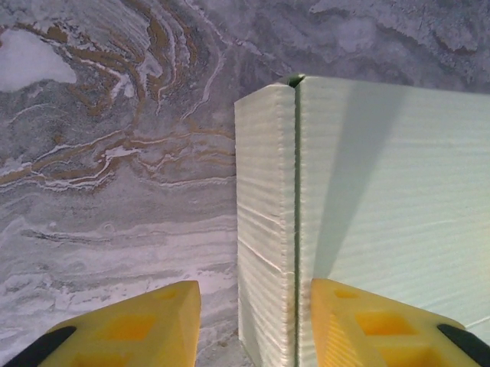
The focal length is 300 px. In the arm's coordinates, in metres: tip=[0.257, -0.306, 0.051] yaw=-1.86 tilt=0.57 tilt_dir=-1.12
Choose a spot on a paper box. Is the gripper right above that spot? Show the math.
Paper box: pixel (363, 176)
Going straight down, the gripper lands at: (216, 262)
Gap right in the image ≈ 0.036 m
Gap up in the image ≈ 0.037 m
Image right, in the arm's axes = (cos(yaw), sin(yaw)) = (cos(-1.86), sin(-1.86)) = (-0.285, -0.958)
Image up, in the arm's axes = (-sin(yaw), cos(yaw)) = (0.958, -0.285)
Move = gap right × image right + gap up × image up = 0.036 × (-0.285, -0.958) + 0.037 × (0.958, -0.285) = (0.025, -0.045) m
New position = tip + move = (0.257, -0.306) + (0.025, -0.045) = (0.282, -0.351) m
Distance to move = √(0.025² + (-0.045)²) = 0.051 m
Lined up (within 0.02 m)? 0.051 ≥ 0.02, so no
